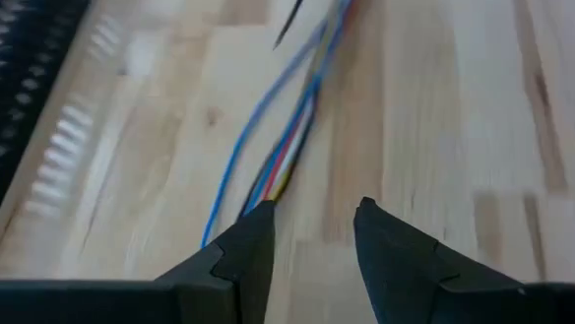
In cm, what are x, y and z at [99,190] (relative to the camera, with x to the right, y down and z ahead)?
(-12.6, 1.9, 21.1)

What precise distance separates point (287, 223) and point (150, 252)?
83 millimetres

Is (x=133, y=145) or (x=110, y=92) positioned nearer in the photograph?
(x=133, y=145)

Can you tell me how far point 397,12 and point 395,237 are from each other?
20.2 cm

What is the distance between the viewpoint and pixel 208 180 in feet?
0.651

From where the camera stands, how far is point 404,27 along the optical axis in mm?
220

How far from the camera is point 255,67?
23.0 centimetres

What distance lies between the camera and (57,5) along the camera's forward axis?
0.888 feet

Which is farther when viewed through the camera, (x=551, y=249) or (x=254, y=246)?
(x=551, y=249)

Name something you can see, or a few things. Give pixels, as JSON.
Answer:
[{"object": "cables", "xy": [286, 148]}]

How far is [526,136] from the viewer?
0.172 m

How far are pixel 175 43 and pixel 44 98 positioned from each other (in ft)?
0.386

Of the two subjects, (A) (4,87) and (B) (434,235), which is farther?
(A) (4,87)

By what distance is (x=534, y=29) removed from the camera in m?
0.199

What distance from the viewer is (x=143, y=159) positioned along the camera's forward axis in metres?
0.215

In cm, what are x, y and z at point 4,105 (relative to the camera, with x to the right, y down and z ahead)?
(-20.9, -4.1, 23.0)

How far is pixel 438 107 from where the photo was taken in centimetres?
18.9

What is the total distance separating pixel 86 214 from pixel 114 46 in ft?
0.497
